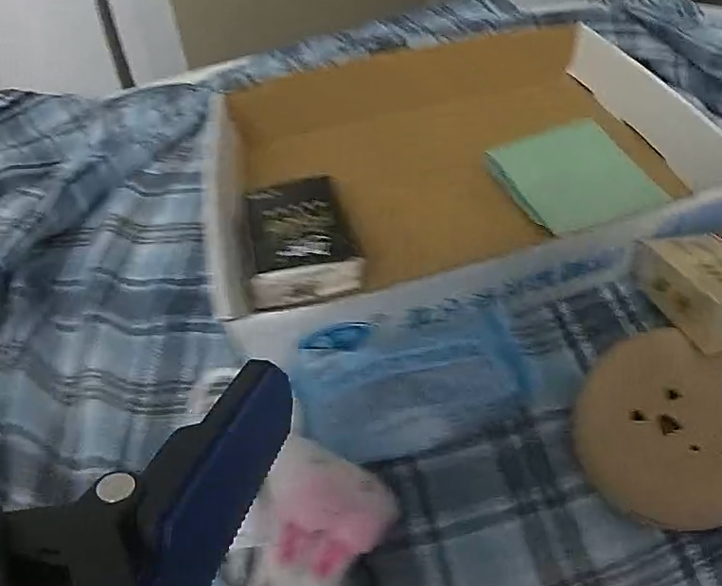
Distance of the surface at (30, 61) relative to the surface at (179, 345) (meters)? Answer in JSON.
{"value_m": 1.600}

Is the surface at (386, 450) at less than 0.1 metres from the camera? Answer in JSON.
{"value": false}

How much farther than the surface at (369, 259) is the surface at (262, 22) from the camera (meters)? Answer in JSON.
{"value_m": 0.806}

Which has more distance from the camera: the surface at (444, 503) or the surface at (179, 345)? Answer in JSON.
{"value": "surface at (179, 345)"}

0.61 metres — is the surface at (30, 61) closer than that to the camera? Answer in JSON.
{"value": false}

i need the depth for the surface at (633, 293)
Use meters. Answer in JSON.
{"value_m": 0.233}

